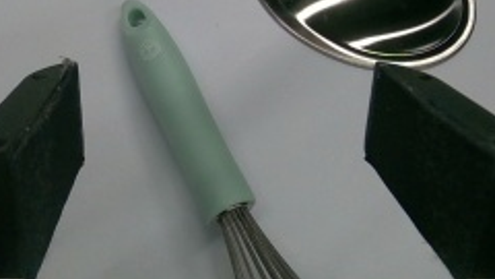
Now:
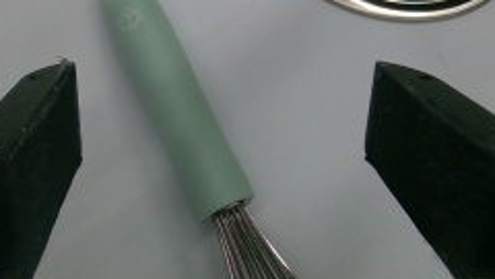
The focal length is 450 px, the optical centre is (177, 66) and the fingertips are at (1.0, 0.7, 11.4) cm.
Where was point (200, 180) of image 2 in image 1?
[204, 185]
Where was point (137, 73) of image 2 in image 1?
[153, 95]
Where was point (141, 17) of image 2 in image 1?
[159, 49]
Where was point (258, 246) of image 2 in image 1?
[260, 244]
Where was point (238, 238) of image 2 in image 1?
[241, 237]
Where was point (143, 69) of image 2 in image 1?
[159, 91]
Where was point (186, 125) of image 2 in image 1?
[195, 137]
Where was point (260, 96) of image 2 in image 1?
[259, 123]
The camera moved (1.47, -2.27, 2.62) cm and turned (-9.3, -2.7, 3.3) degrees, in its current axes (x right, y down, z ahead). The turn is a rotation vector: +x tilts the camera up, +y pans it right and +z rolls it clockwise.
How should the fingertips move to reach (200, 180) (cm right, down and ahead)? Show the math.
Match in image 1: (204, 185)
Lens distortion: small
With the camera's turn undone = (204, 185) rotated by (9.3, 2.7, -3.3) degrees = (229, 107)
Parallax in y = 107 - 180 = -73 px
Pixels from centre = 107 - 66 = 41 px
Depth = (focal length * move down - pixels from centre * move ahead) / parallax = (450 * (-2.27) - 41 * 2.62) / (-73) = (-1021.5 - 107.42) / (-73) = -1128.92 / (-73) = 15.5 cm
Right of the camera = (x - centre x) * depth / focal length = (200 - 177) * 15.5 / 450 = 0.8 cm
Down from the camera = (y - centre y) * depth / focal length = (180 - 66) * 15.5 / 450 = 3.9 cm
Offset = (right, down, depth) - fingertips = (0.8, 3.9, 15.5) - (1.0, 0.7, 11.4) = (-0.2, 3.2, 4.1) cm
Would closing now pinch that exact spot? no
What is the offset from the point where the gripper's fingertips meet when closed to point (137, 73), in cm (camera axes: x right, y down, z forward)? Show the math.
Match in image 1: (153, 95)
Lens distortion: small
With the camera's turn undone = (153, 95) rotated by (9.3, 2.7, -3.3) degrees = (174, 23)
Parallax in y = 23 - 73 = -50 px
Pixels from centre = 23 - 66 = -43 px
Depth = (focal length * move down - pixels from centre * move ahead) / parallax = (450 * (-2.27) - (-43) * 2.62) / (-50) = (-1021.5 - (-112.66)) / (-50) = -908.84 / (-50) = 18.2 cm
Right of the camera = (x - centre x) * depth / focal length = (137 - 177) * 18.2 / 450 = -1.6 cm
Down from the camera = (y - centre y) * depth / focal length = (73 - 66) * 18.2 / 450 = 0.3 cm
Offset = (right, down, depth) - fingertips = (-1.6, 0.3, 18.2) - (1.0, 0.7, 11.4) = (-2.6, -0.4, 6.8) cm
Would closing now pinch that exact spot? no
